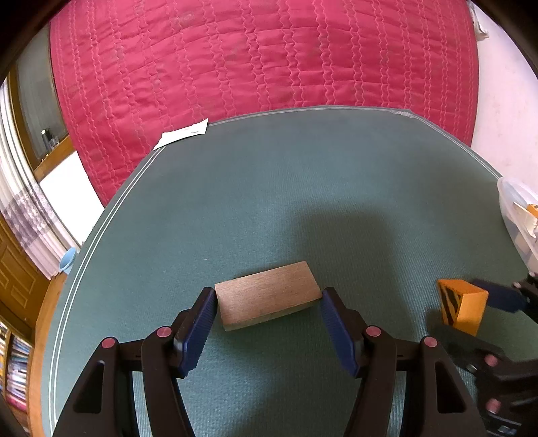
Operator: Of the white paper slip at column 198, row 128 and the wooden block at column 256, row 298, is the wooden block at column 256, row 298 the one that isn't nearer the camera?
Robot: no
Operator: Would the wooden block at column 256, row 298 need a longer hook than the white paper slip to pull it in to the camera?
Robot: no
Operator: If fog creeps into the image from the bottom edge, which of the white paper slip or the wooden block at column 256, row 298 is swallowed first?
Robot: the wooden block
